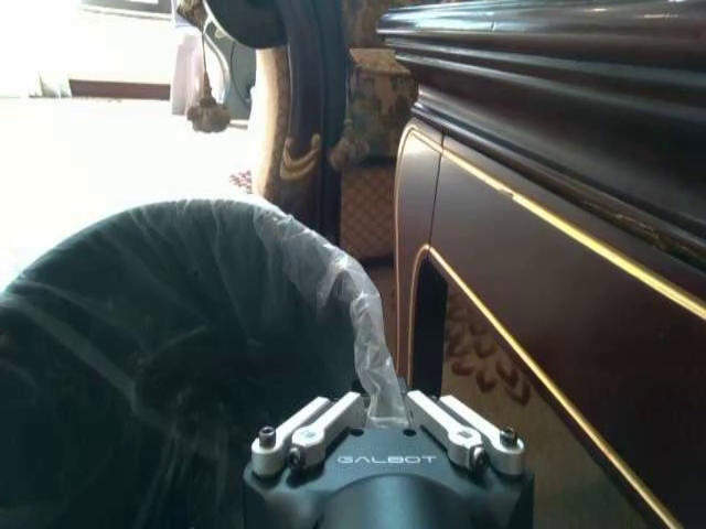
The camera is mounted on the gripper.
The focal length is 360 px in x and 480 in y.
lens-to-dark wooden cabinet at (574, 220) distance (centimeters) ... 26.3
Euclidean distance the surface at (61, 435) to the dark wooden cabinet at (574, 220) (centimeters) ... 35.3
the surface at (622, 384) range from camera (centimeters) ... 23.3
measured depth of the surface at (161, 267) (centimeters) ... 23.0
